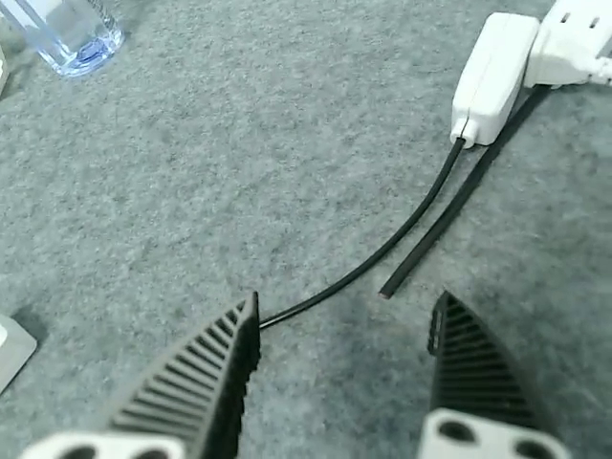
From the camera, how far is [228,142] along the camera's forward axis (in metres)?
0.249

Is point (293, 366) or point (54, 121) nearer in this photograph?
point (293, 366)

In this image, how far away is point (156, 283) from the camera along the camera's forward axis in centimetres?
21.0

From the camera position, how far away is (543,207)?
174mm

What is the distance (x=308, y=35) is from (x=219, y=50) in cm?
6.5

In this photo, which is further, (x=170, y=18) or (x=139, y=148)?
(x=170, y=18)

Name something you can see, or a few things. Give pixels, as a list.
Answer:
- black cord (382, 251)

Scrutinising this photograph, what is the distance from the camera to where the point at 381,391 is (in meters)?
0.156

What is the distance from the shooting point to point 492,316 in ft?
0.518

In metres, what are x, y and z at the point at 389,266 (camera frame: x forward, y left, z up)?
(0.179, -0.036, -0.015)

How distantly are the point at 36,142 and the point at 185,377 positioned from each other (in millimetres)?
288

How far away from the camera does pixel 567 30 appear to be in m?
0.191

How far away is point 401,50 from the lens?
9.73 inches

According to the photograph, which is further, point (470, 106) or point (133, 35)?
point (133, 35)

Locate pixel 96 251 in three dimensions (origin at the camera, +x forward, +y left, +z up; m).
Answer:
(0.234, 0.112, -0.011)

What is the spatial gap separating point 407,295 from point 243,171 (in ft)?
0.370

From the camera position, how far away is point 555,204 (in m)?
0.173

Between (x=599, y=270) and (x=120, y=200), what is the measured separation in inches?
9.26
